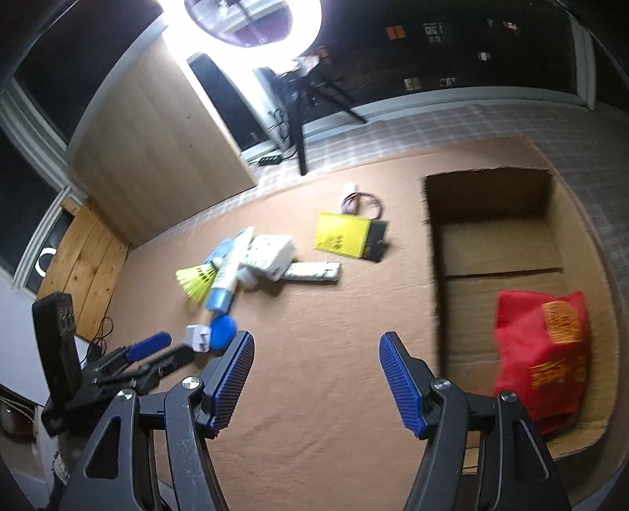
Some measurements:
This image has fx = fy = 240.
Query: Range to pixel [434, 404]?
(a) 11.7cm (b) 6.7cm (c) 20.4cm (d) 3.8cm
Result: (b) 6.7cm
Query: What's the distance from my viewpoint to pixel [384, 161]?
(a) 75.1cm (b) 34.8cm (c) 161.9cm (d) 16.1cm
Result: (b) 34.8cm
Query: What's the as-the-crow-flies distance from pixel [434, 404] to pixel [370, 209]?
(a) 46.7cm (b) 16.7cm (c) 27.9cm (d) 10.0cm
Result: (c) 27.9cm
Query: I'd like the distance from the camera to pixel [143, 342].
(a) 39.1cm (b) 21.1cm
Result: (b) 21.1cm
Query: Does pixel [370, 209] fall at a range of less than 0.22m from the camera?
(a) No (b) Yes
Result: (a) No
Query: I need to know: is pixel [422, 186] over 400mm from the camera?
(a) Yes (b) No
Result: (b) No
